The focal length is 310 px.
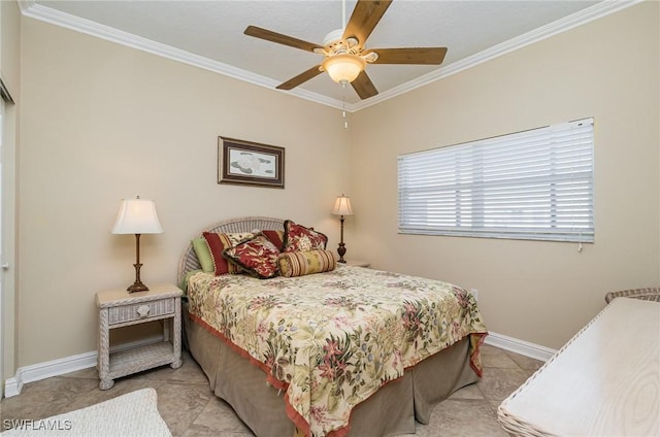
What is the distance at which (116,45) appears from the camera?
8.84ft

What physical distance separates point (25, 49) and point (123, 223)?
146cm

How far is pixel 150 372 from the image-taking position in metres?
2.47

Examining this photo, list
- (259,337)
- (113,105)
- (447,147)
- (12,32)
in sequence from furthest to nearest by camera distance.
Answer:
1. (447,147)
2. (113,105)
3. (12,32)
4. (259,337)

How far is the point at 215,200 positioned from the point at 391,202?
6.87 feet

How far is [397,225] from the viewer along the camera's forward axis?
12.7 ft

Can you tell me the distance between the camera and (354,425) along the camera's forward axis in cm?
153

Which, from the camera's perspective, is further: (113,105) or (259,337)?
(113,105)

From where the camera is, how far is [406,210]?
12.4ft

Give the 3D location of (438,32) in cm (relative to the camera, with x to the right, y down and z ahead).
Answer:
(93, -160, 268)

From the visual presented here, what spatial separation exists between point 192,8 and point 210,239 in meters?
1.86

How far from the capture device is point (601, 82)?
2.40m

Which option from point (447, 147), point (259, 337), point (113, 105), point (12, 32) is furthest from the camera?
point (447, 147)

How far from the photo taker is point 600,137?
2408 mm

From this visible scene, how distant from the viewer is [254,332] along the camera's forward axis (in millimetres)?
1712

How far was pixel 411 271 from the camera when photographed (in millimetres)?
3684

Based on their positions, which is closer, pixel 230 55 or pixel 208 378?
pixel 208 378

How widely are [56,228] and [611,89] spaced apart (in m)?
4.40

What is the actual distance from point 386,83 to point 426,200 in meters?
1.45

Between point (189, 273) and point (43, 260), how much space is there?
1.04 m

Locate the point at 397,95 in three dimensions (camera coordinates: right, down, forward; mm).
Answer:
(831, -1517, 3840)

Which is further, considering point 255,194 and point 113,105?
point 255,194

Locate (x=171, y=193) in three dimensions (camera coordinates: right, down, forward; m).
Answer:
(-1.52, -0.24, 2.99)
